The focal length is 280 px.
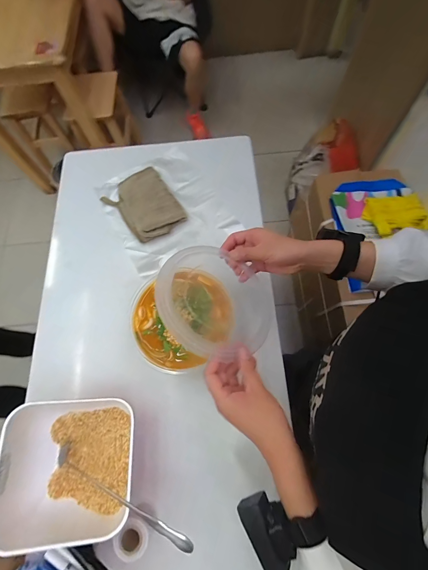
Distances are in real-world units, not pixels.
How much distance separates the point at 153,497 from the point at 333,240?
47.8cm

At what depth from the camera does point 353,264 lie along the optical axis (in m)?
0.402

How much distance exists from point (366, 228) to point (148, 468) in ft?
3.090

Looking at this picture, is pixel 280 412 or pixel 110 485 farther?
pixel 110 485

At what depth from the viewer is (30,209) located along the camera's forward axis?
2097 mm

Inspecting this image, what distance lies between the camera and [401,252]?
393 mm

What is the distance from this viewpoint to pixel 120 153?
0.666 metres

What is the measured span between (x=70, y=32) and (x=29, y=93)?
1.508 feet

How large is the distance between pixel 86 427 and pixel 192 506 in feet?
0.682

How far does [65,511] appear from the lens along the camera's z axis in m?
0.389

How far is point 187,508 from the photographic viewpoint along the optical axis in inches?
16.88

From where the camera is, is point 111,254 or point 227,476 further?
point 111,254

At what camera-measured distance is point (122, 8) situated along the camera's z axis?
153.7 cm

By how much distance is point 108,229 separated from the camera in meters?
0.604

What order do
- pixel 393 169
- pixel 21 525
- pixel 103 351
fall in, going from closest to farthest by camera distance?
pixel 21 525 < pixel 103 351 < pixel 393 169

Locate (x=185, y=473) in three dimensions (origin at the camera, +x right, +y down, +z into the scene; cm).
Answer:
(-4.8, 31.5, 46.1)

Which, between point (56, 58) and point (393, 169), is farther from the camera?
point (56, 58)

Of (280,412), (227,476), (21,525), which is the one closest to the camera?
(280,412)

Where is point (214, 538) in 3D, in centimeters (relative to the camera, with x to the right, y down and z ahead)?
(0.1, 37.7, 41.1)

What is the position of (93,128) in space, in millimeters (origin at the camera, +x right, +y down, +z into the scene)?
(-618, -802, 1411)

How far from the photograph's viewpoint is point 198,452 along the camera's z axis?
483mm

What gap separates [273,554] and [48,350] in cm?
47.4

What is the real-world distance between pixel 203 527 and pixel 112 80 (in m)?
2.046
